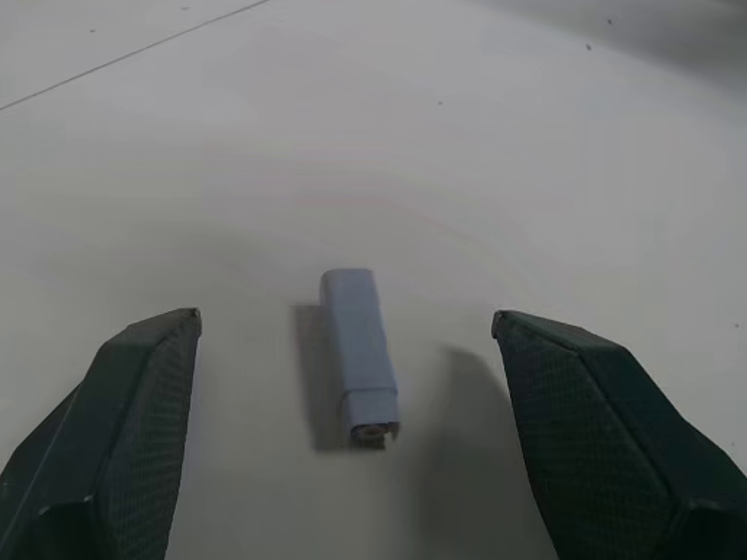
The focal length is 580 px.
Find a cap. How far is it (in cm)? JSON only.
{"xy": [361, 352], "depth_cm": 9.7}
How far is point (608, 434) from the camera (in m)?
0.066
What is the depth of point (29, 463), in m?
0.062
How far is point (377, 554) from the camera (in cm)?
8.7
